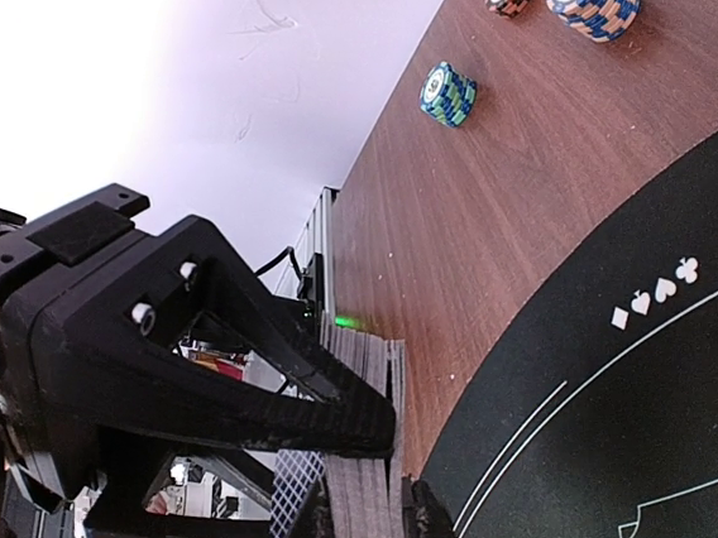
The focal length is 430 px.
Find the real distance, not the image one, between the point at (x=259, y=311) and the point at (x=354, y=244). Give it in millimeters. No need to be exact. Around 346 mm.
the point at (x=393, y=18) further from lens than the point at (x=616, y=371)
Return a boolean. True
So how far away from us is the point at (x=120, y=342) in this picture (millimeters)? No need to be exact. Estimated at 71 mm.
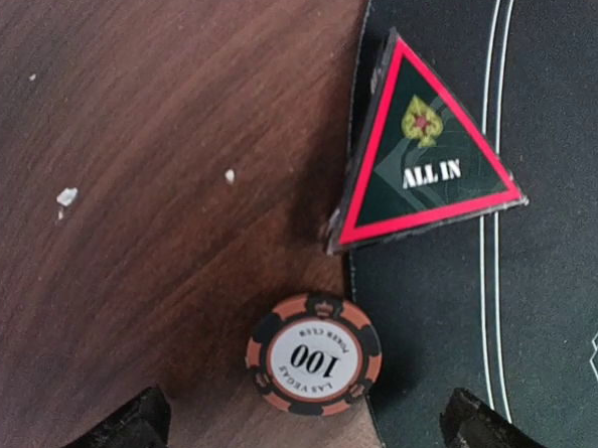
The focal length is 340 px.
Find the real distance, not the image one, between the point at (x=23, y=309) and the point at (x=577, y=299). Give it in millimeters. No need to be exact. Around 218 mm.
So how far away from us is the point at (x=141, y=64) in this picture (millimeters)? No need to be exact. Estimated at 91 mm.
